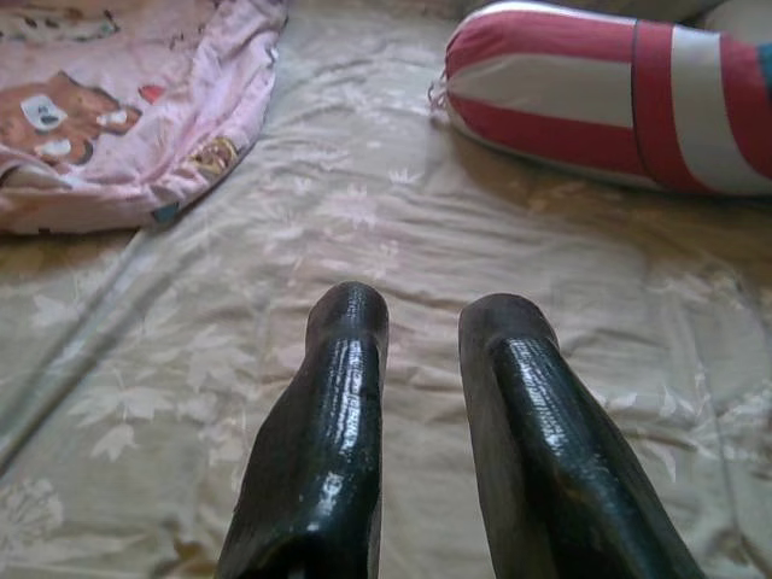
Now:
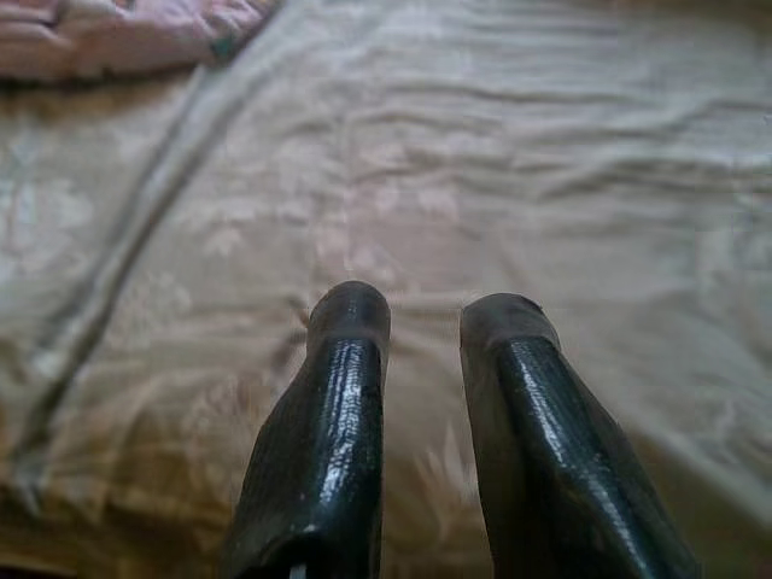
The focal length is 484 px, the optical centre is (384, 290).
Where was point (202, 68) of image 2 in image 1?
[142, 233]
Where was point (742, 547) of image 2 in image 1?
out of view
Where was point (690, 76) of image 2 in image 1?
[583, 300]
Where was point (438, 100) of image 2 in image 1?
hidden
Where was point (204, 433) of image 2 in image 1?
out of view
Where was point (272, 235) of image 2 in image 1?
[165, 439]
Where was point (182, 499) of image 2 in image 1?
out of view
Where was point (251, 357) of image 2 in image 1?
out of view
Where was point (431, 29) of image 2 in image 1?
[365, 217]
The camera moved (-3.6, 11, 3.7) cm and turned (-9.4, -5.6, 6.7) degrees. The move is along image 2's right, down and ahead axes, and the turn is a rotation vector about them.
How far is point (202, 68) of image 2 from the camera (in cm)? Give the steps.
Match in image 1: (142, 233)
Lens distortion: small
With the camera's turn undone = (142, 233) rotated by (9.4, 5.6, -6.7) degrees = (183, 181)
Shift in y = 181 − 68 = 113 px
Pixels from centre = 181 − 290 = -109 px
Depth = (focal length × move down − pixels from centre × move ahead) ÷ shift = (484 × 11 − (-109) × 3.7) ÷ 113 = (5324 − (-403.3)) ÷ 113 = 5727.3 ÷ 113 = 50.7 cm
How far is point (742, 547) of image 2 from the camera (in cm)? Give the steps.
Match in image 1: out of view, so can't triangulate
Depth by eye ≈ 25.2 cm
